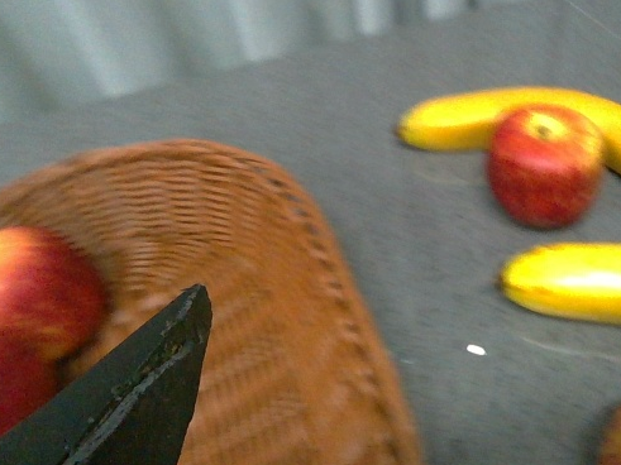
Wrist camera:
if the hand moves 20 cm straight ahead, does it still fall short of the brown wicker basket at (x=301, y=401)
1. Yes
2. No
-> 2
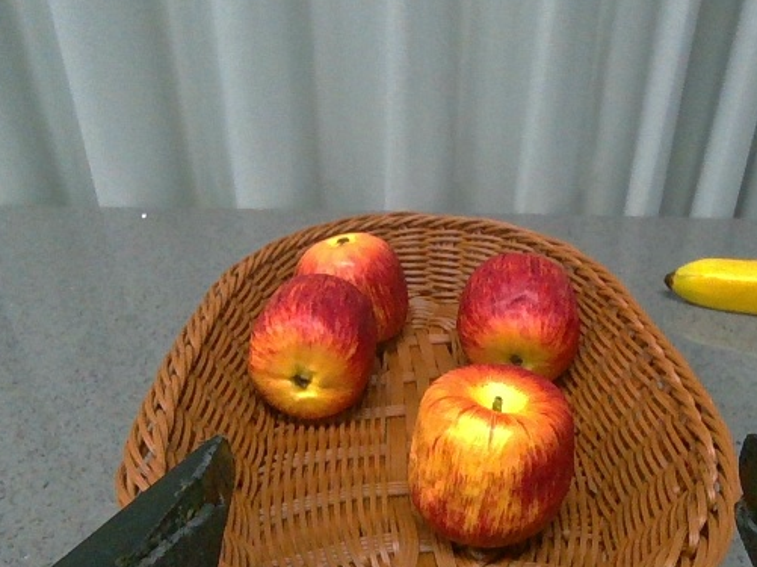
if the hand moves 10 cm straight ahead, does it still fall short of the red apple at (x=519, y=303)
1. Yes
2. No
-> 1
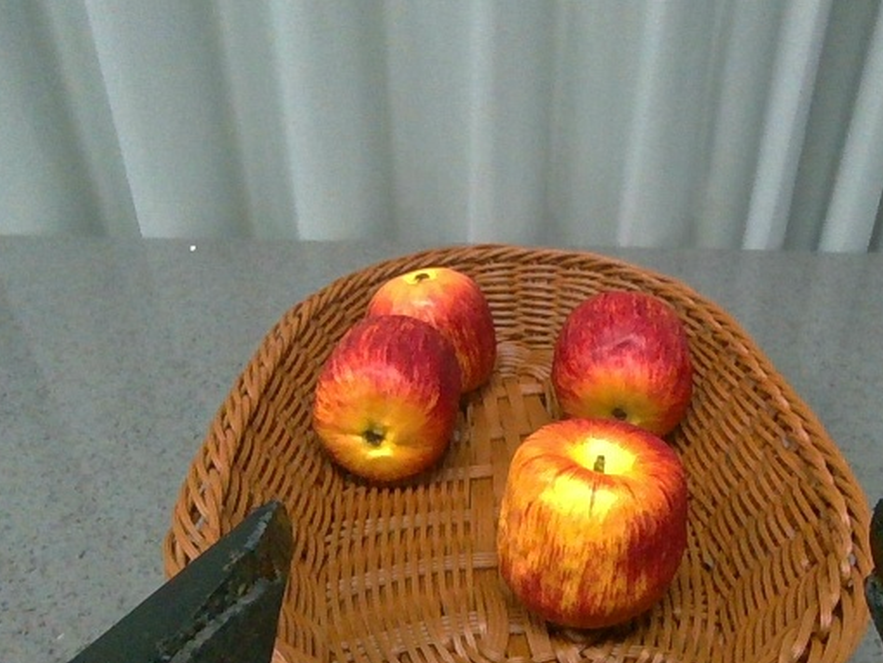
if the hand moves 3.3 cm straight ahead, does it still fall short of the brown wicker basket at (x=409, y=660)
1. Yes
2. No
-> 1
